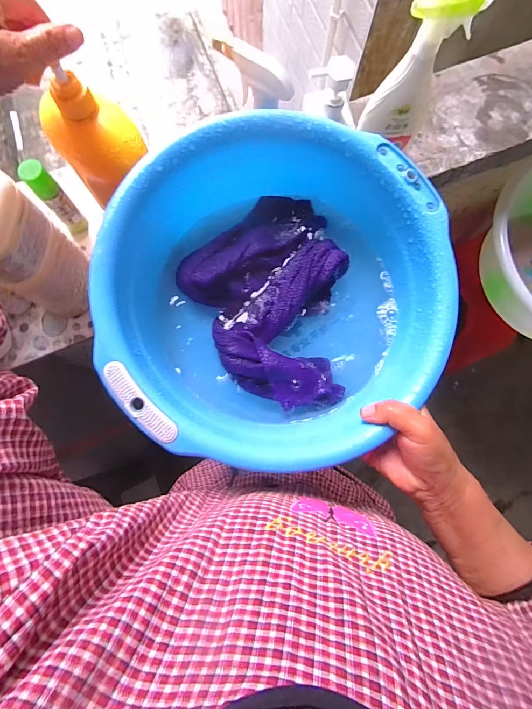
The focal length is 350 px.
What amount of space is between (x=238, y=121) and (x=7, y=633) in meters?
0.39

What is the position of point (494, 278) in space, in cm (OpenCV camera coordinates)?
(57.7, -19.1, 87.6)

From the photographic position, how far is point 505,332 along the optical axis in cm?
125.5

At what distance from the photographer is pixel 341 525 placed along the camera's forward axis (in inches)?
10.55

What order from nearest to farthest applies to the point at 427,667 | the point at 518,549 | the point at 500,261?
1. the point at 427,667
2. the point at 518,549
3. the point at 500,261

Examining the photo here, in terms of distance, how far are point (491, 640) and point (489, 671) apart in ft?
0.07

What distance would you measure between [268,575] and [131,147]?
397mm

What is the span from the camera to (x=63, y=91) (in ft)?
1.02

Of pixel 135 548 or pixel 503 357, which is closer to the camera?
pixel 135 548

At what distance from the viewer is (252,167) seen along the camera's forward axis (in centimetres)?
37.5

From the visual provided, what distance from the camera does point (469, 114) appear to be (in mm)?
626

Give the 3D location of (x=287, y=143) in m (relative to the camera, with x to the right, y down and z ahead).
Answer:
(0.022, -0.210, 0.346)

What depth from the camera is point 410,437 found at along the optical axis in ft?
0.97

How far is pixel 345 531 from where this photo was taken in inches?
10.31

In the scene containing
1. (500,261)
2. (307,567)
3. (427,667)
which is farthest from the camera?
(500,261)

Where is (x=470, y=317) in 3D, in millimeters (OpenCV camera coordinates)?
(765, -138, 1301)

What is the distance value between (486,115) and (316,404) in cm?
64.0

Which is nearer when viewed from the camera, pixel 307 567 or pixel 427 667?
pixel 427 667

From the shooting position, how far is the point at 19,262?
0.39 m

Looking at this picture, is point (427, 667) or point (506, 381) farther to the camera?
point (506, 381)

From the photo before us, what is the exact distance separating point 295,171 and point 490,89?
1.736ft

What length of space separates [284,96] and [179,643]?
1.605 ft

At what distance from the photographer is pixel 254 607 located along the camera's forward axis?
190mm
